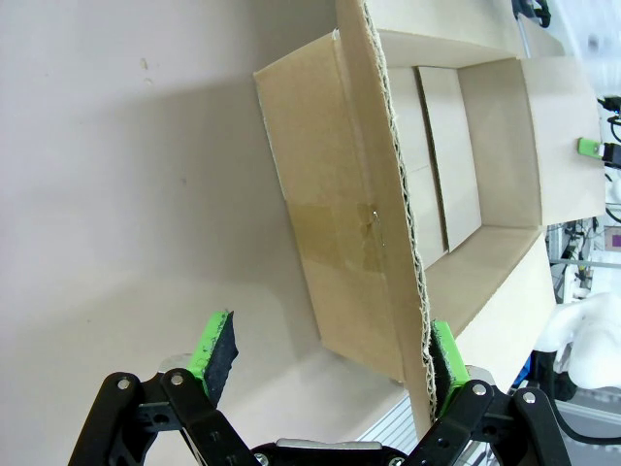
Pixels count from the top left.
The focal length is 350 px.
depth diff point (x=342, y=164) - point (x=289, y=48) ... -70 millimetres.
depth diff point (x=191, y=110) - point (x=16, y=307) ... 68 millimetres.
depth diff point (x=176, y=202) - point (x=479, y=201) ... -256 millimetres.
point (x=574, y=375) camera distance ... 511 millimetres.
